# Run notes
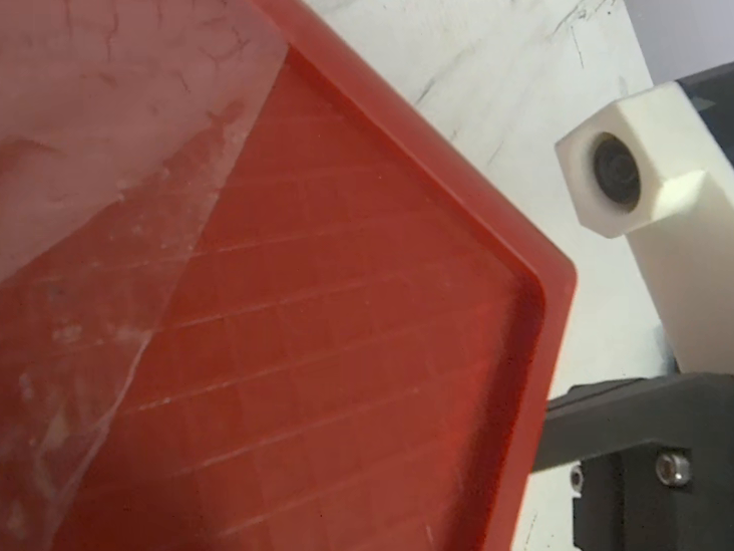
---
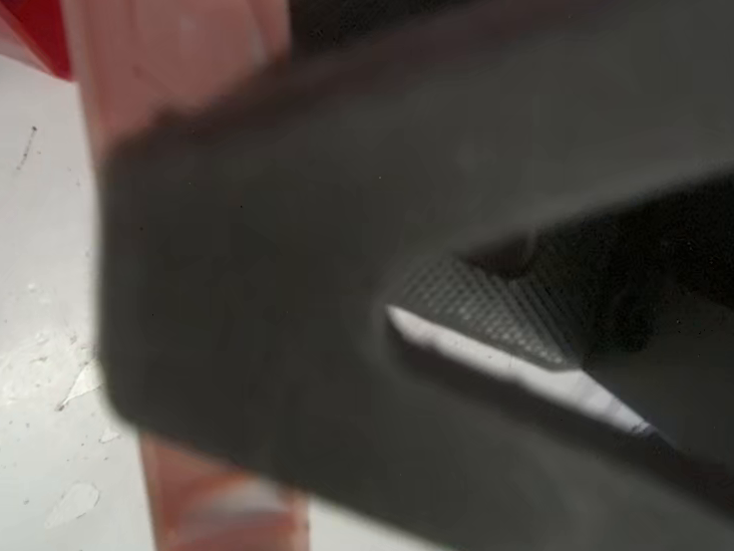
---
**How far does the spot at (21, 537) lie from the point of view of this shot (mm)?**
194 mm

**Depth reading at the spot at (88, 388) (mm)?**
194 mm

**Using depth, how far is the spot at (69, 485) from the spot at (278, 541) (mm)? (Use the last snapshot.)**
139 mm

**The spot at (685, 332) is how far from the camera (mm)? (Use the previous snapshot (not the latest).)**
212 mm

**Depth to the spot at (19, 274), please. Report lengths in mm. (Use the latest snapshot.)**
171 mm

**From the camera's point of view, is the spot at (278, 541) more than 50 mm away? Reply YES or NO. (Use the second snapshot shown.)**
YES

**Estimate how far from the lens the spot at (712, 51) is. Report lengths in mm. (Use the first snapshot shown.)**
696 mm

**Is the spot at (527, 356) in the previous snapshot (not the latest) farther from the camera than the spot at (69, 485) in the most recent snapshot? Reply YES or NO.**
NO

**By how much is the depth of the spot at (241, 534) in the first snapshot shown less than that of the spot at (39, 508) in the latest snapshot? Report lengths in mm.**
92 mm

